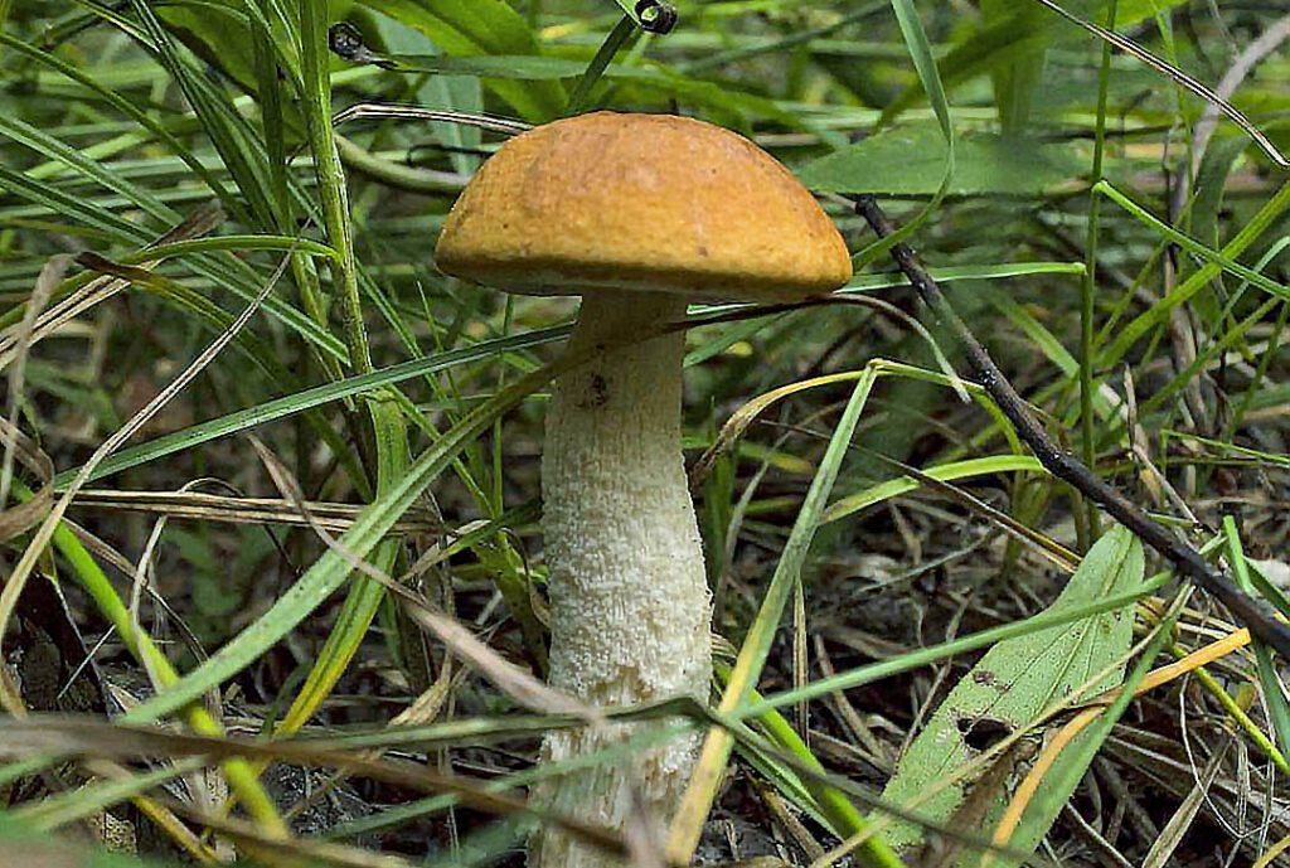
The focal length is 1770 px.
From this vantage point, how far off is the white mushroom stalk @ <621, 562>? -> 33.6 centimetres.
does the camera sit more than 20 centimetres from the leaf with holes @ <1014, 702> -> yes
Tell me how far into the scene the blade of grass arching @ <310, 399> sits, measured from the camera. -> Approximately 32.5 centimetres.
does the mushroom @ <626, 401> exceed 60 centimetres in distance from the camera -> no
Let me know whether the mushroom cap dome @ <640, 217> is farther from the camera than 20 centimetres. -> yes
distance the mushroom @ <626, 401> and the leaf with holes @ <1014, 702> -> 9.1 centimetres or so.
